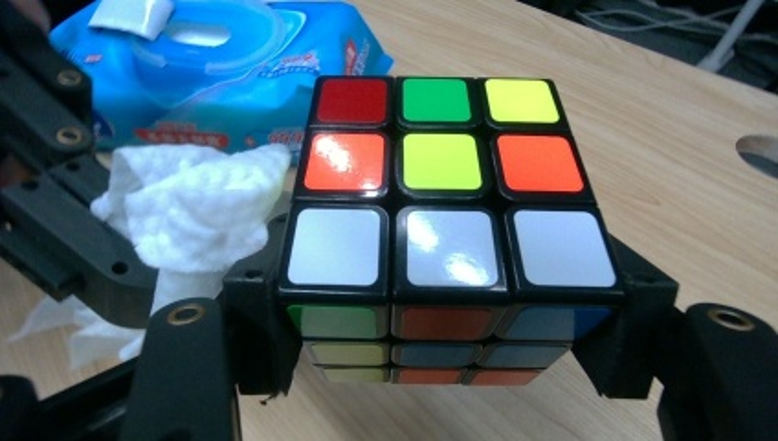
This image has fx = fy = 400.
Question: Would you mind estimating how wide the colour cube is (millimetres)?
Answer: My estimate is 59 millimetres.

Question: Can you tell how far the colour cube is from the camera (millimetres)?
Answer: 69 millimetres from the camera.

